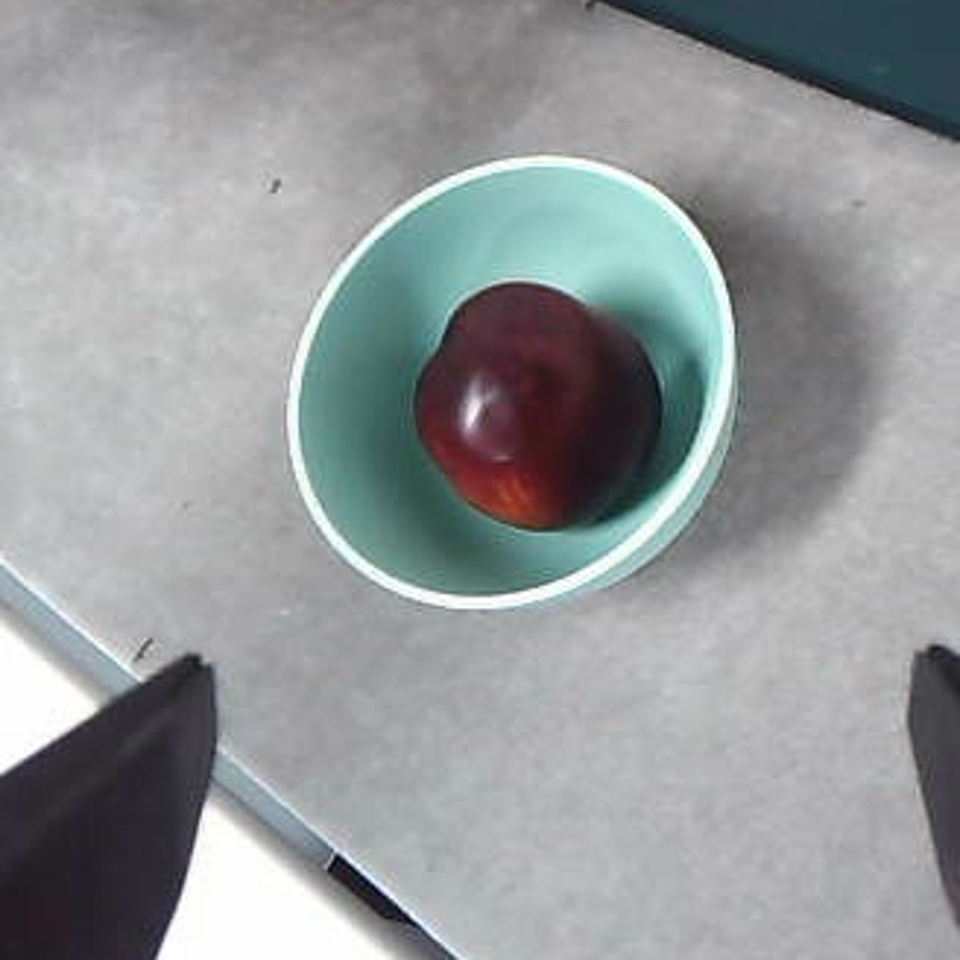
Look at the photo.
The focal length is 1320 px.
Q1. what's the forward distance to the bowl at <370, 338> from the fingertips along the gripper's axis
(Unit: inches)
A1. Roughly 9.8 inches ahead of the tips.

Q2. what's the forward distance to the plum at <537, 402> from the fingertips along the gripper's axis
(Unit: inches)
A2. Roughly 7.6 inches ahead of the tips.

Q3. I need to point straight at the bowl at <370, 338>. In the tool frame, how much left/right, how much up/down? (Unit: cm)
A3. The in-plane displacement from the gripper axis to the bowl at <370, 338> amounts to 5.5 centimeters to the left and 5.3 centimeters down.

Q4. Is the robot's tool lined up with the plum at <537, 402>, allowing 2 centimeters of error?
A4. No

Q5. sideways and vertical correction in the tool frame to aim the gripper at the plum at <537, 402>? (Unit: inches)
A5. To center the plum at <537, 402> on the tool axis, the gripper moves 0.3 inches to the left and 2.0 inches down.

